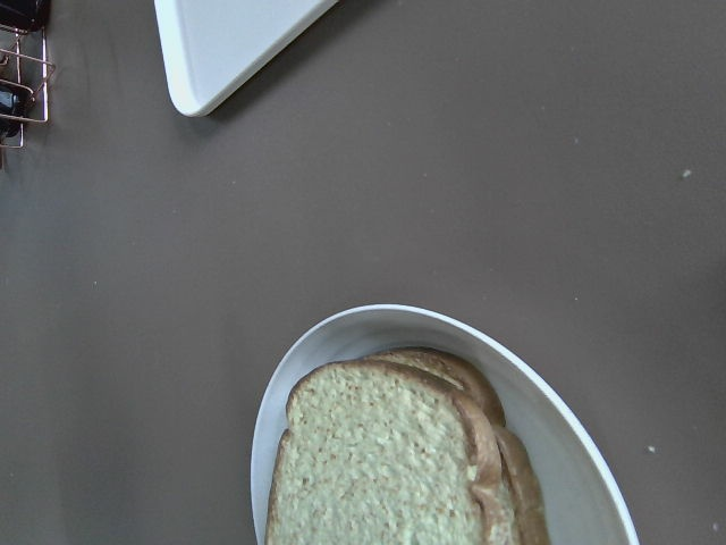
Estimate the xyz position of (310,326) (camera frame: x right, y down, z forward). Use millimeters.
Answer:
(-31, 32, 299)

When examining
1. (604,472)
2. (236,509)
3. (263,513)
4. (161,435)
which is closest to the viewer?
(604,472)

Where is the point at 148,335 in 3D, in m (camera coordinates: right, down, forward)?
(-0.175, 0.052, 0.424)

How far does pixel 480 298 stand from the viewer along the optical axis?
22.8cm

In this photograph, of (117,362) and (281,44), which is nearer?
(281,44)

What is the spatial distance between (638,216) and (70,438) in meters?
0.565

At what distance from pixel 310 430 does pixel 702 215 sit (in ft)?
0.566

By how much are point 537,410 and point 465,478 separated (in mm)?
37

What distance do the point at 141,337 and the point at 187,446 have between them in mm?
102

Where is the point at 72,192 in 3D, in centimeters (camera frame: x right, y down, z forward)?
(-29.1, -7.8, 52.2)

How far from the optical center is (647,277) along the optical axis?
18.5cm

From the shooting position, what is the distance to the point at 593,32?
7.67 inches

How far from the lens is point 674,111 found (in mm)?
178

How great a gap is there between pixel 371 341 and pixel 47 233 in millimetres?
479

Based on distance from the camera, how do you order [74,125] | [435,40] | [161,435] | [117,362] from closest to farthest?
[435,40]
[161,435]
[117,362]
[74,125]

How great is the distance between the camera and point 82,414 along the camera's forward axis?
0.517 meters

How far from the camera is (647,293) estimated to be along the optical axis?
18.5cm

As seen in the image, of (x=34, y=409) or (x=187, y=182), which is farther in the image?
(x=34, y=409)

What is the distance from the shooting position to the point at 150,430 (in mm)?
426

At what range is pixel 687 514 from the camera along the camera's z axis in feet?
0.585

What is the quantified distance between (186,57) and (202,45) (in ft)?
0.059

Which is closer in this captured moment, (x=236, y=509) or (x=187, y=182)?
(x=236, y=509)

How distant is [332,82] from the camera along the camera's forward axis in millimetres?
283
